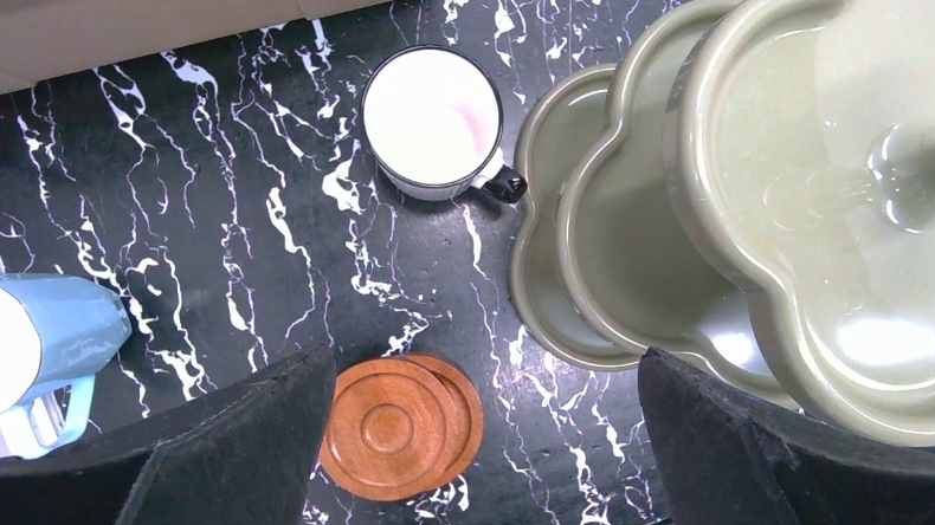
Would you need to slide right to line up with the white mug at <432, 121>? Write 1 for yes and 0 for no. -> 0
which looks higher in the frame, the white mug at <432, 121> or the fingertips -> the white mug at <432, 121>
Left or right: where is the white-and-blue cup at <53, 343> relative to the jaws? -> left
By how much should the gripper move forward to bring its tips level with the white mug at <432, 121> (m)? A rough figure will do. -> 0.20
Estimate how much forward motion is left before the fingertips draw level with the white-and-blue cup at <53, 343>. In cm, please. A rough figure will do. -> 8
